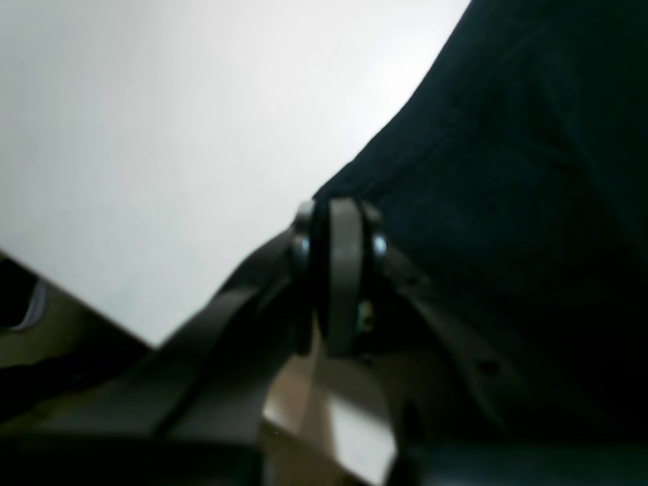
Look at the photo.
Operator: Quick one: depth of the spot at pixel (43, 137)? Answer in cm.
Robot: ~17.3 cm
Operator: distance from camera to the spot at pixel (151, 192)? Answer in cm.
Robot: ~16.7 cm
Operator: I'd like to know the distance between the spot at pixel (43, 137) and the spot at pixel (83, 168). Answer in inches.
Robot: ~1.0 in
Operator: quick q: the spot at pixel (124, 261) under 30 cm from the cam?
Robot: yes
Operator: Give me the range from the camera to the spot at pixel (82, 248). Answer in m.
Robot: ~0.166 m
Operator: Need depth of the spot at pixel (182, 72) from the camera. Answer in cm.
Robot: ~17.3 cm
